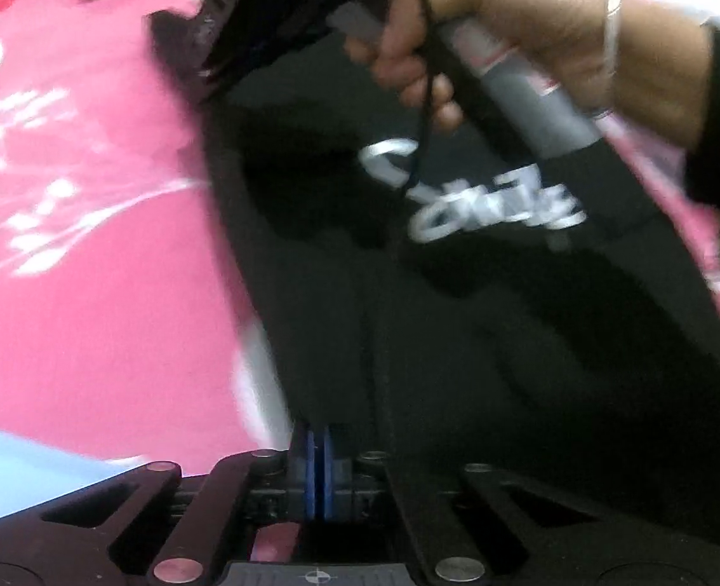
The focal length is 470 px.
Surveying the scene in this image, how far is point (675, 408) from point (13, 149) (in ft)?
1.540

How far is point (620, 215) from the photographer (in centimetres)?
36.0

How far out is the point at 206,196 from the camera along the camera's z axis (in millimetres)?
258

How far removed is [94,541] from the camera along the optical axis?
0.059 metres

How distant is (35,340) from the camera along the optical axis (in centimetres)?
17.8

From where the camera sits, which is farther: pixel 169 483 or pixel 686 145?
pixel 686 145

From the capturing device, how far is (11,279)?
189mm

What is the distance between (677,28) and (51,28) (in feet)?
1.487

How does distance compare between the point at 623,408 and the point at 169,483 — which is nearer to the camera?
the point at 169,483

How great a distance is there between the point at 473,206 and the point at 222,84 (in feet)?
0.584

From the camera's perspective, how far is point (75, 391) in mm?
175

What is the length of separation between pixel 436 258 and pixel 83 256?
19.5cm

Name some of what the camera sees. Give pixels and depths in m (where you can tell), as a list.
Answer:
- black T-shirt (477, 311)
- pink floral blanket (20, 260): 0.196 m

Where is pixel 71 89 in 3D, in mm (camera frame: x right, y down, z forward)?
(-204, -152, 276)

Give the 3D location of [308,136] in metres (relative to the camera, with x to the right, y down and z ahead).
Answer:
(-0.033, -0.103, 0.300)

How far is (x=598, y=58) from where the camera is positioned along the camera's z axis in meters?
0.155

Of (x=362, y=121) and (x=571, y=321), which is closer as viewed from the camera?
(x=571, y=321)

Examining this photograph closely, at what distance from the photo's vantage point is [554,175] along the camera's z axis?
1.181 ft
